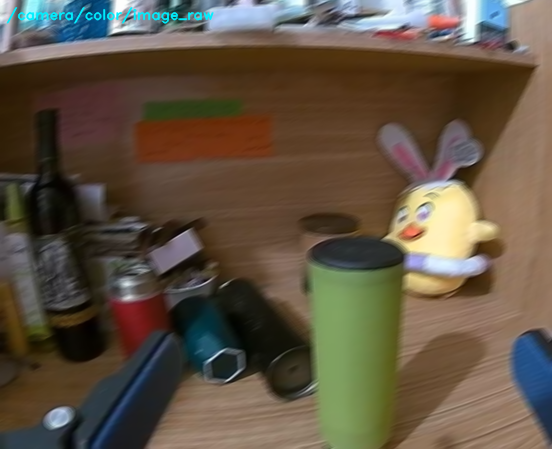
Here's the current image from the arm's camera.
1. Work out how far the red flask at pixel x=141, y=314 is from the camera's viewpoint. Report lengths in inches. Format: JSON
{"answer_in": 14.6}
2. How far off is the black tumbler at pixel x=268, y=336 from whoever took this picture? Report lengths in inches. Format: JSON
{"answer_in": 15.4}
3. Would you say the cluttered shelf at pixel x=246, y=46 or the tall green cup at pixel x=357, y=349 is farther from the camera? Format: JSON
{"answer": "cluttered shelf"}
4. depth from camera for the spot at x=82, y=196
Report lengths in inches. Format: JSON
{"answer_in": 18.2}
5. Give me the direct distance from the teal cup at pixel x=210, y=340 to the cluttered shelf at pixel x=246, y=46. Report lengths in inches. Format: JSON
{"answer_in": 11.8}
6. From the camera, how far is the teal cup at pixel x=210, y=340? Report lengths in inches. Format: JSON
{"answer_in": 15.7}
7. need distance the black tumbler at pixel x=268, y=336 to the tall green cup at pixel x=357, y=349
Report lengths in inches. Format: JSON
{"answer_in": 6.3}
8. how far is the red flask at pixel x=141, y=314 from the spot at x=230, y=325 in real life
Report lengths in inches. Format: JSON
{"answer_in": 4.7}
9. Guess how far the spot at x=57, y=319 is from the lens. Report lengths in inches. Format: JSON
{"answer_in": 16.3}
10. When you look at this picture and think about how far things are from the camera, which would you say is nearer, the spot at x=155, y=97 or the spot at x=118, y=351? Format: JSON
{"answer": "spot at x=118, y=351"}
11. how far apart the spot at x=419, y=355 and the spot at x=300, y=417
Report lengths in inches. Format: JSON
{"answer_in": 6.8}
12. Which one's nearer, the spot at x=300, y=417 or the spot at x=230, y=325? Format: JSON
{"answer": "spot at x=300, y=417"}
